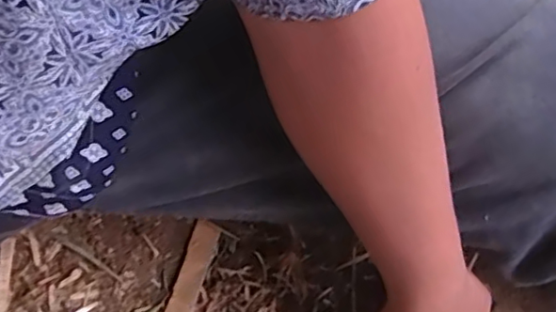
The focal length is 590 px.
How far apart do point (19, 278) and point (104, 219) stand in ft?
0.26

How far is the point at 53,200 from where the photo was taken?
362 millimetres

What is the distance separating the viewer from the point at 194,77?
362 mm

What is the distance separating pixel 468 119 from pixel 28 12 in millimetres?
239

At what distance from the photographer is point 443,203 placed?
340 mm

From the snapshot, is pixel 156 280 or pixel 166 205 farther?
pixel 156 280

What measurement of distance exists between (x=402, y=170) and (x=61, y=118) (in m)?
0.17

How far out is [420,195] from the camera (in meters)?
0.32

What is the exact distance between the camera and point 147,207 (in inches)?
15.53

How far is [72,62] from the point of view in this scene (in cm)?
28.0

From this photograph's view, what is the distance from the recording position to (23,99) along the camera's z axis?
0.29m

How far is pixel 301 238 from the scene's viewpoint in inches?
20.35

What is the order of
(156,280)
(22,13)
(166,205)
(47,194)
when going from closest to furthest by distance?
(22,13) < (47,194) < (166,205) < (156,280)

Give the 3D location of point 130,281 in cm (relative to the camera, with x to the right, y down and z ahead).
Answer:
(-11.9, 10.3, 52.6)

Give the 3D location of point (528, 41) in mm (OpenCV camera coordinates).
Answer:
(150, -68, 329)

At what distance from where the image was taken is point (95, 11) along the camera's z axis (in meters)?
0.27

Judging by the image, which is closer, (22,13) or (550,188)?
(22,13)

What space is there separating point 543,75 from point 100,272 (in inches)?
15.37

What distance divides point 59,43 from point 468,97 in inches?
8.62

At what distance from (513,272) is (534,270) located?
1.6 centimetres

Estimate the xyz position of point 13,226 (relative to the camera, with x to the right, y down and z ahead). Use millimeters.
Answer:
(-171, 45, 424)

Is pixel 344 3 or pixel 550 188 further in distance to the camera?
pixel 550 188

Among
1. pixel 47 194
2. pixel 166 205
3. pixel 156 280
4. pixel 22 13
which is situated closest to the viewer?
pixel 22 13
